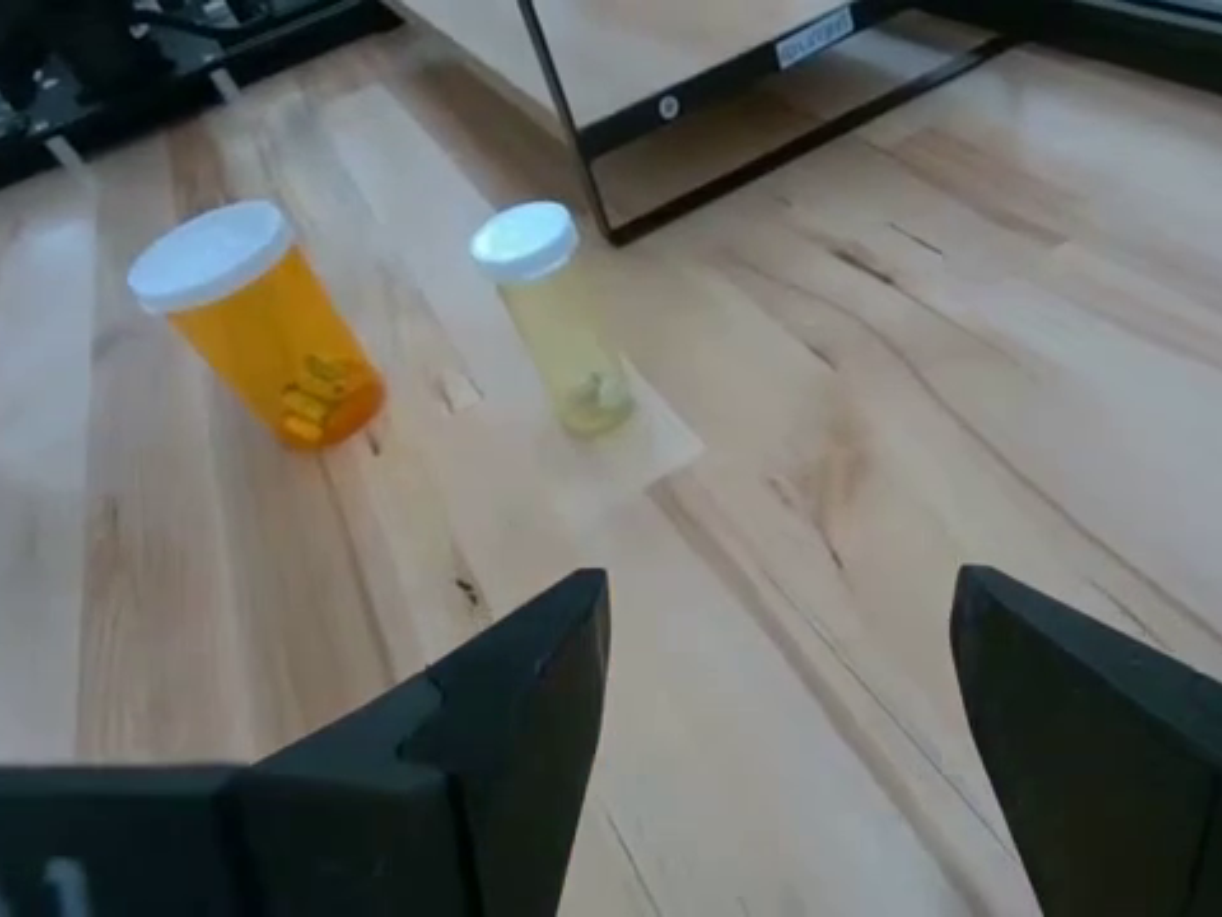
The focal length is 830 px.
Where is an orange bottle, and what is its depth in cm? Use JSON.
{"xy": [266, 319], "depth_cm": 23.3}
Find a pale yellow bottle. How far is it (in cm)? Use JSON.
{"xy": [558, 319], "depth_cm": 21.5}
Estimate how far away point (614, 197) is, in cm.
33.3
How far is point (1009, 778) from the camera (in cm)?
8.9
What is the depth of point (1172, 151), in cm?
27.2
